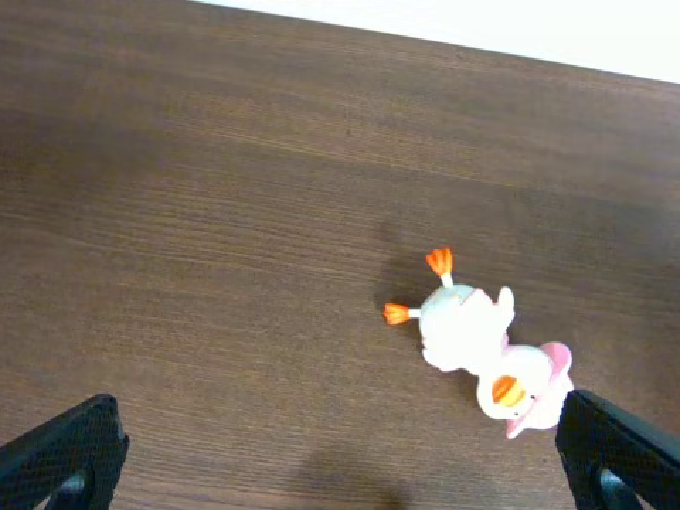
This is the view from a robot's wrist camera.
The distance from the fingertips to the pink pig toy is 20.8 centimetres.
